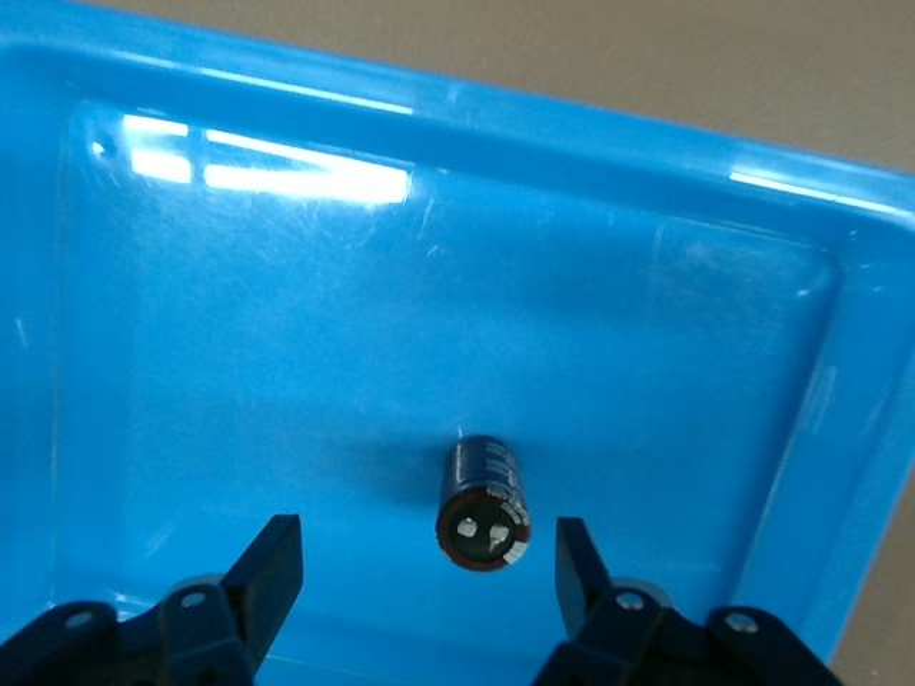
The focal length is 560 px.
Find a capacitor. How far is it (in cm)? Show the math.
Pixel: (483, 520)
Edge pixels: (441, 503), (525, 503)
Apparent size = 525 - 441 = 84 px
True size ≈ 2.6 cm
Distance = focal length · true size / apparent size = 560 · 2.6 / 84 = 17.3 cm
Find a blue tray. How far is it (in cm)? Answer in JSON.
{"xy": [293, 270], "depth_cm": 20.4}
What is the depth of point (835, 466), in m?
0.200
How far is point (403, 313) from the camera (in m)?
0.207
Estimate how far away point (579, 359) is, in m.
0.210
